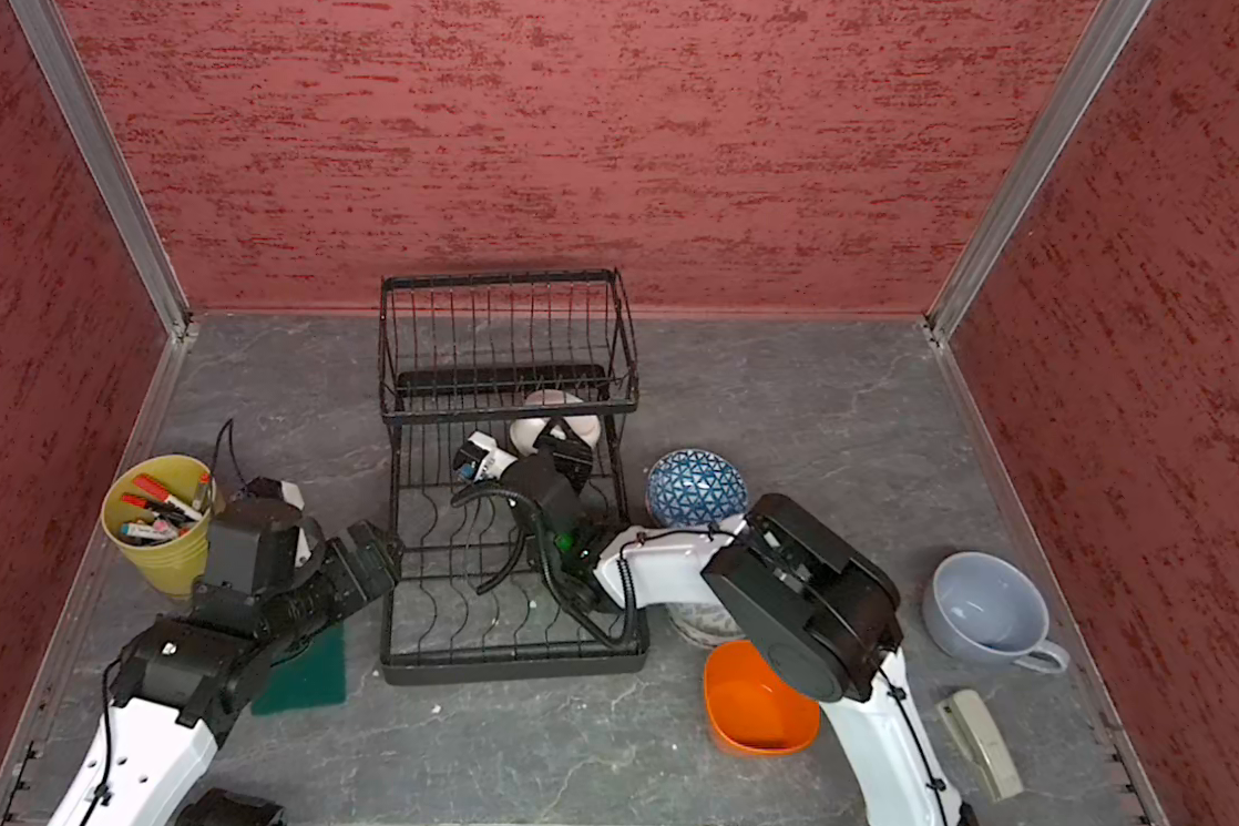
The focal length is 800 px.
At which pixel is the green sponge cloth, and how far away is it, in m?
(306, 677), 0.873 m
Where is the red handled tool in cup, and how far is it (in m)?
(167, 509), 0.903 m
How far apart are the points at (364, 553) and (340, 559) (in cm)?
2.2
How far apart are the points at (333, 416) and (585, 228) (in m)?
0.442
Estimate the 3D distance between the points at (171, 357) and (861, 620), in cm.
106.8
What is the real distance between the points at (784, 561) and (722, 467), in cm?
34.7
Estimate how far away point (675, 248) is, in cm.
116.9
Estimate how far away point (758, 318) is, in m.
1.267
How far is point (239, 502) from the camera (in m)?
0.625
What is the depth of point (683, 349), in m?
1.208
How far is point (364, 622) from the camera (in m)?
0.926
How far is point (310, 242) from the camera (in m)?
1.171
